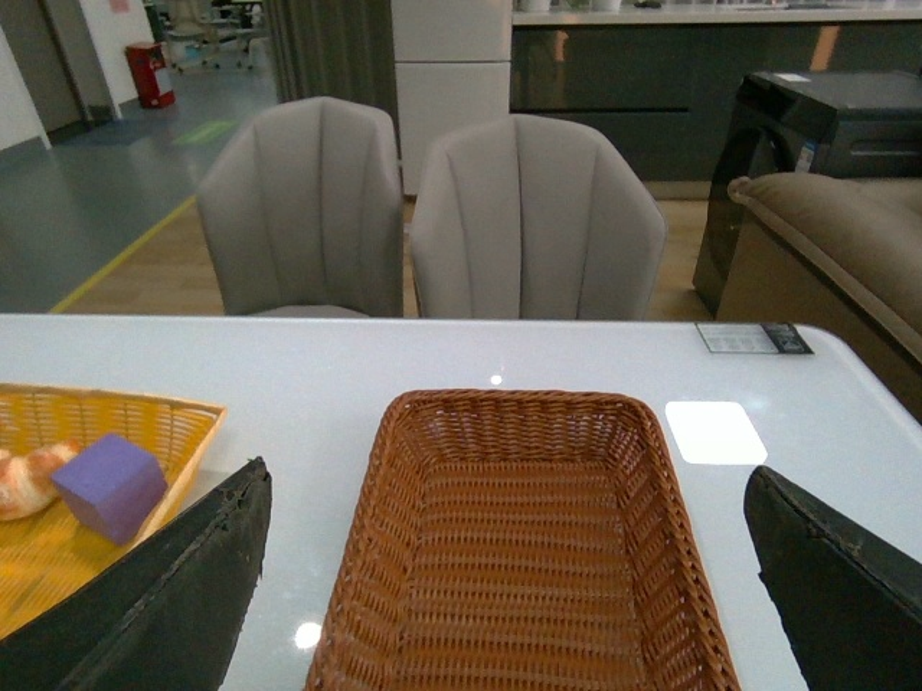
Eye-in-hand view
- Relative to where the hand is now, is the basket at (x=520, y=554) left or right?
- right
- Measured only along the gripper's pointing direction, how far away from the fingertips is the basket at (x=520, y=554)? I need it in cm.
- around 25.1 centimetres
- in my own camera frame should I move up or down so I'm pointing straight at the basket at (x=520, y=554)
- down
